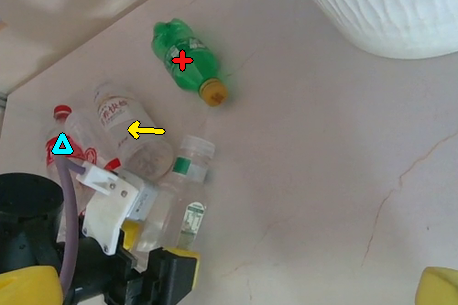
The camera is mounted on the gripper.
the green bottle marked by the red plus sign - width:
58 mm
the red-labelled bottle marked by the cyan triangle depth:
567 mm
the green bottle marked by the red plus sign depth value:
451 mm
